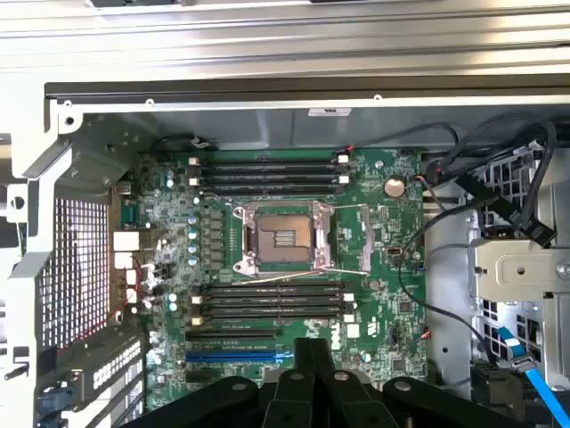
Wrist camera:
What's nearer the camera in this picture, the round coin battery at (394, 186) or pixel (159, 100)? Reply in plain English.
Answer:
Pixel (159, 100), it seems.
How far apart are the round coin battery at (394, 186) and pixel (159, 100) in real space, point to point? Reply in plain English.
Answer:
Roughly 241 millimetres in a straight line.
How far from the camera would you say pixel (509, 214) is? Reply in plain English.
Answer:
The camera is 301 millimetres from pixel (509, 214).
